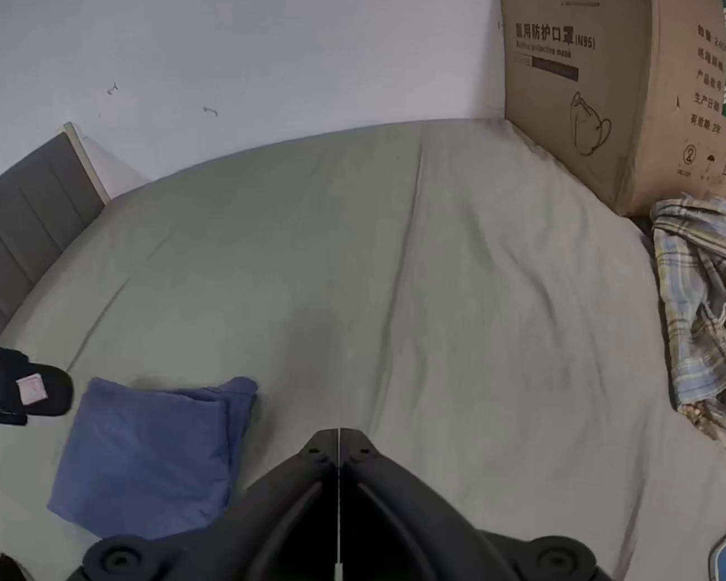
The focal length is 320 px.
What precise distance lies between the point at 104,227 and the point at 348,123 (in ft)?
2.720

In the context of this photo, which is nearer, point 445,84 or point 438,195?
point 438,195

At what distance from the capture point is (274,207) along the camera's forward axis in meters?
0.571

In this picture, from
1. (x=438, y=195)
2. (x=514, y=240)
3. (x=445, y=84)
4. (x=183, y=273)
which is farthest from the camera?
(x=445, y=84)

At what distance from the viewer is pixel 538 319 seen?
1.016 ft

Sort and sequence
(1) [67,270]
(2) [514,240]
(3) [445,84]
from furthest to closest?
(3) [445,84]
(1) [67,270]
(2) [514,240]

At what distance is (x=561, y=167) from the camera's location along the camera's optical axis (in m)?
0.575

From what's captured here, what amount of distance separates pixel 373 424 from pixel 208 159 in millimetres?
1044

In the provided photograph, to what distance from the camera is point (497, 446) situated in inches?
8.90

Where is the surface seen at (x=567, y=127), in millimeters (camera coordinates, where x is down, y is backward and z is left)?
(-360, -549, -457)

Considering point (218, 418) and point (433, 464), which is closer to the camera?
point (433, 464)

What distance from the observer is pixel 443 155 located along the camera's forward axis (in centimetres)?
64.8

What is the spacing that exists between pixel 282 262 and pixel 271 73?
0.715 metres

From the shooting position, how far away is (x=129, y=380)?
316 millimetres

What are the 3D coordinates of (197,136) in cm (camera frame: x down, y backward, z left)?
(-52.6, -88.5, 54.7)

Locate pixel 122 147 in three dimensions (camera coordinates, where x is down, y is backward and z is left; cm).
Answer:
(-54.4, -85.8, 87.4)

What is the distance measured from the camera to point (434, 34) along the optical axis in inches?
27.92

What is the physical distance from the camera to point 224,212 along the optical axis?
0.598m

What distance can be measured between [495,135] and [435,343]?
69.1 cm

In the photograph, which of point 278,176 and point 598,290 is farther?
point 278,176

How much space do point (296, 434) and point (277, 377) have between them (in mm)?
67

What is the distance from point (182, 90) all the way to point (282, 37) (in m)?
0.365

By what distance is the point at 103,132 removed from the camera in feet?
2.631
